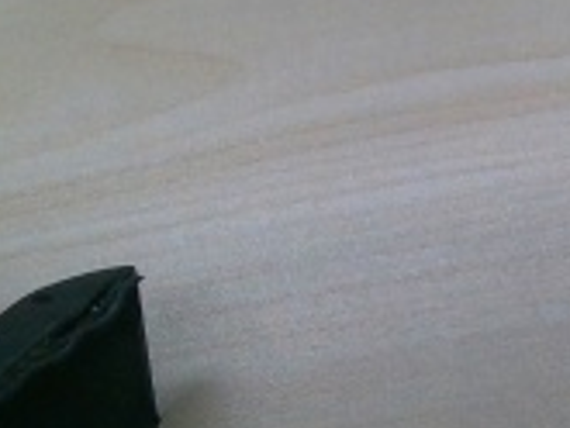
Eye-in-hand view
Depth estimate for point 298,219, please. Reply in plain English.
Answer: That's 11.5 centimeters.
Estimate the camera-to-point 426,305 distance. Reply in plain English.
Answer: 10.4 centimeters, roughly.
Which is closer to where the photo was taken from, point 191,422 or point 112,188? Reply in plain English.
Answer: I'd say point 191,422.
